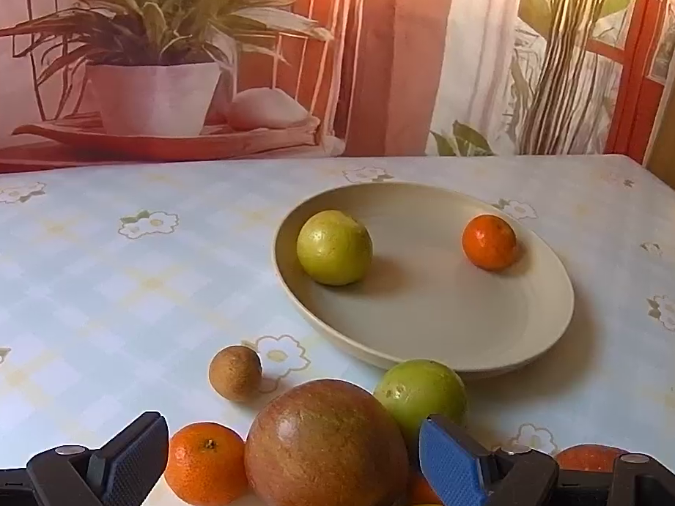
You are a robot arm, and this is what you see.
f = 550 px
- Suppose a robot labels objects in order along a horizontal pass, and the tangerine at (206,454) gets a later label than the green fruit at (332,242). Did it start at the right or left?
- right
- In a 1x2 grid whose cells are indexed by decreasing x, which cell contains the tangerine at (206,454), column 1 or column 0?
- column 1
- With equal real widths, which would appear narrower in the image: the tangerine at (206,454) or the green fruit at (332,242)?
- the green fruit
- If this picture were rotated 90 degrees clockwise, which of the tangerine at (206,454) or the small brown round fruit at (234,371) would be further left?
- the tangerine
